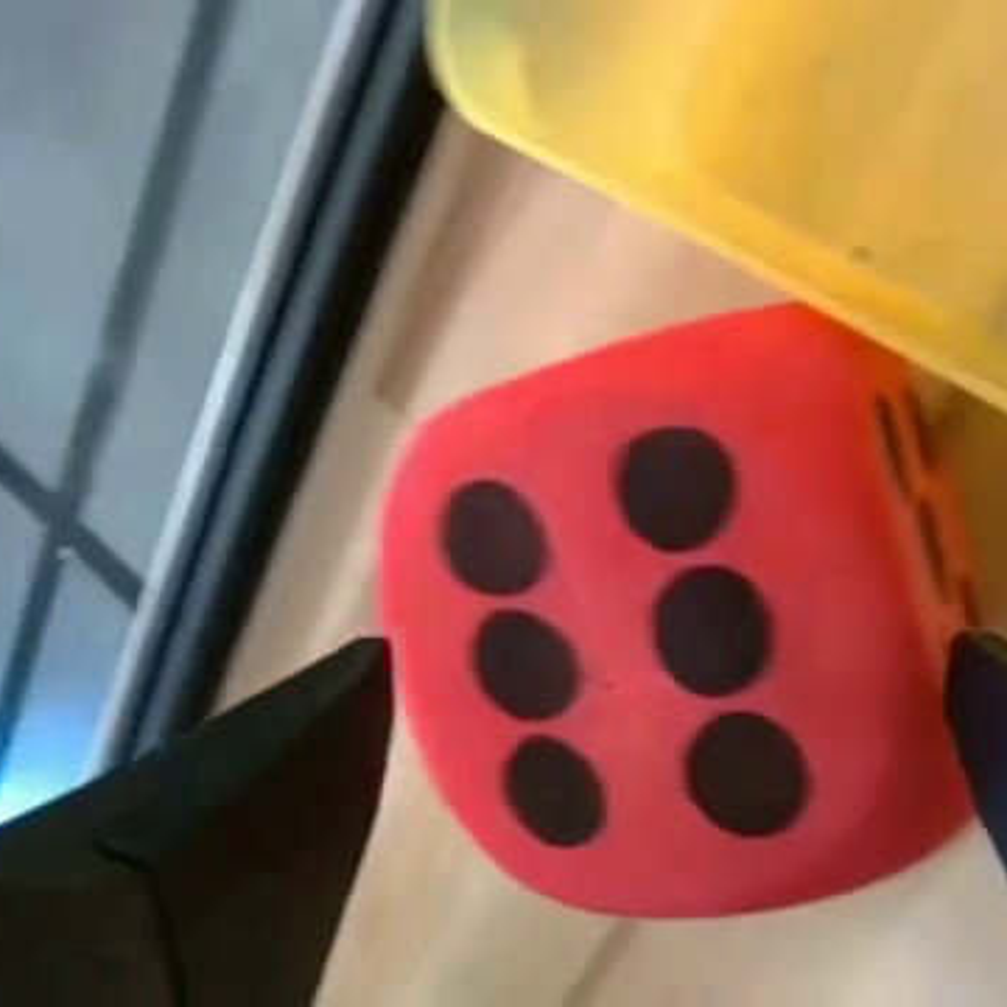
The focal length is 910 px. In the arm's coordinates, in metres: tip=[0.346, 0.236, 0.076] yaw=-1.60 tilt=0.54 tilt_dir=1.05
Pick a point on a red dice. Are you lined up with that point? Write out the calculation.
Red dice: at (675, 588)
Where the gripper would land: (703, 653)
Offset right in the image ~ -0.004 m
Offset up in the image ~ 0.008 m
Image right, in the arm's axes = (cos(yaw), sin(yaw)) = (cos(-1.60), sin(-1.60)) = (-0.029, -1.000)
Image up, in the arm's axes = (-sin(yaw), cos(yaw)) = (1.000, -0.029)
Move = offset right * image right + offset up * image up = -0.004 * (-0.029, -1.000) + 0.008 * (1.000, -0.029) = (0.008, 0.004) m
Goal = tip + move = (0.346, 0.236) + (0.008, 0.004) = (0.354, 0.240) m
Length of the move = sqrt(0.008**2 + 0.004**2) = 0.009 m
Lined up (within 0.02 m)? 0.009 < 0.02, so yes
